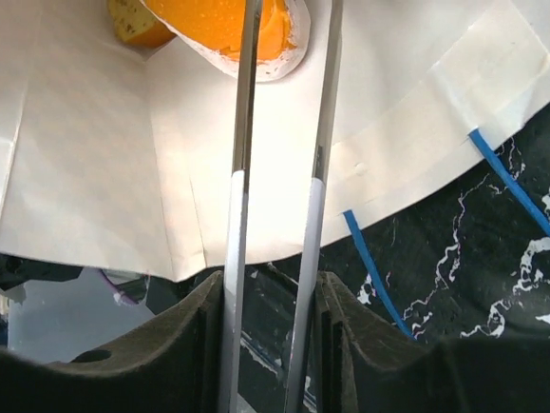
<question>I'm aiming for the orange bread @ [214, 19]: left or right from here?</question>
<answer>Left</answer>
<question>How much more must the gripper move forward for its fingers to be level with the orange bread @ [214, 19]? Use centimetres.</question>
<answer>16.6 centimetres</answer>
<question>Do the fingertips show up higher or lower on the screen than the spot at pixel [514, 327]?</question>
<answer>Higher</answer>
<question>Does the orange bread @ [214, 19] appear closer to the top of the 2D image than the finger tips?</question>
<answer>Yes</answer>
